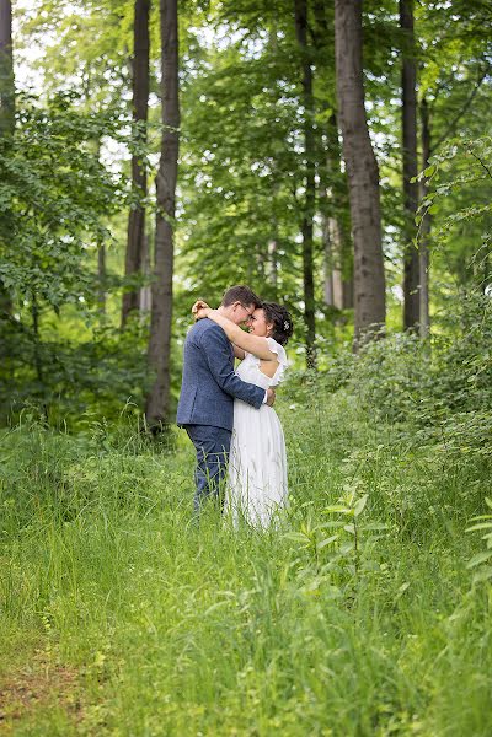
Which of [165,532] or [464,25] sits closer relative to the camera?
[165,532]

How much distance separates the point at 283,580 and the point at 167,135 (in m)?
11.0

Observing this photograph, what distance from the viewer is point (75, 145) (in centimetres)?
1064

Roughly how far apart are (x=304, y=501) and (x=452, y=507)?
993mm

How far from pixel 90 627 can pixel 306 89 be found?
46.8 ft

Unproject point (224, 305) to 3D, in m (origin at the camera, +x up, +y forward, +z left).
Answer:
(0.45, 6.94, 0.15)

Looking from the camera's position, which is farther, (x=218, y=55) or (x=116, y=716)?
(x=218, y=55)

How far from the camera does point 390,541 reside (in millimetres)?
5473

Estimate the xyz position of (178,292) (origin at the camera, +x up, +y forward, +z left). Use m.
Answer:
(1.47, 18.92, 1.30)

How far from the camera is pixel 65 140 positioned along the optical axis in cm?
1043

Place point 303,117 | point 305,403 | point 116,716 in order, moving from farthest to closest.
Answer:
point 303,117, point 305,403, point 116,716

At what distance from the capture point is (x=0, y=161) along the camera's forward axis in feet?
32.8

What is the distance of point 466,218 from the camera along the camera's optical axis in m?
6.25

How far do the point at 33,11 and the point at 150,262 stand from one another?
11.9 m

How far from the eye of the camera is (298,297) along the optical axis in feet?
57.2

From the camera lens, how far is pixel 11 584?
5754 mm

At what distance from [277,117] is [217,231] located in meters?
2.29

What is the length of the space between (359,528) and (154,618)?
3.61 feet

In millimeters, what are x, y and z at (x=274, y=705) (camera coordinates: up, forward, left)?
(-1313, 3783, -112)

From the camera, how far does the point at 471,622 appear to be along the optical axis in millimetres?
4125

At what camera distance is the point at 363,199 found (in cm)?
1281

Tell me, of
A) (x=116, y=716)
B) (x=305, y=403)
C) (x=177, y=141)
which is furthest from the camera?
(x=177, y=141)

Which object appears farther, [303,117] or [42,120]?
[303,117]
